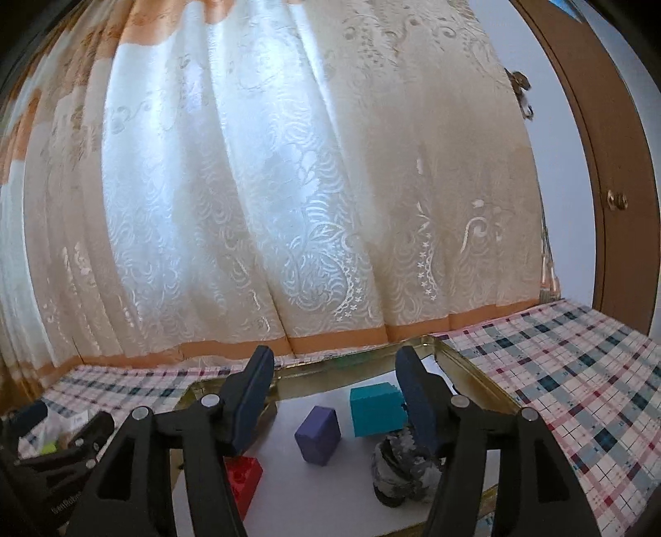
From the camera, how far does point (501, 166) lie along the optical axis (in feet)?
0.952

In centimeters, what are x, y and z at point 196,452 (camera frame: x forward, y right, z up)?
(4.9, -3.6, -4.4)

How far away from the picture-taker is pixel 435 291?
35.4 centimetres

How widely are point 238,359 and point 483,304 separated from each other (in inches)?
16.14

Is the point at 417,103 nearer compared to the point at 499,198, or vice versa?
the point at 417,103

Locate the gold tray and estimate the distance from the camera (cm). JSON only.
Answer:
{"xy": [475, 371], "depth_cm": 19.4}

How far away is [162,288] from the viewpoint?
36.8 cm

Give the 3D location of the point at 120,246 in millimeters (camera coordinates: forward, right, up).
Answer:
(312, -360, 64)

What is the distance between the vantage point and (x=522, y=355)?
25.5cm

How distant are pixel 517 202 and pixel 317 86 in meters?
0.343

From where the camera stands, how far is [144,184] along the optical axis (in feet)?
1.067

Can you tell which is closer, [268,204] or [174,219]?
[268,204]

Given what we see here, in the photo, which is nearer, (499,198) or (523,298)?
(499,198)

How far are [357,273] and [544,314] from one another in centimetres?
34.5

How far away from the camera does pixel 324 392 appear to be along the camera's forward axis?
10.70 inches

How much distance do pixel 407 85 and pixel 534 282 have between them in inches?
15.26

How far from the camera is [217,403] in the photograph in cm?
7.1

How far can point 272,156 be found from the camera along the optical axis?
29.8cm
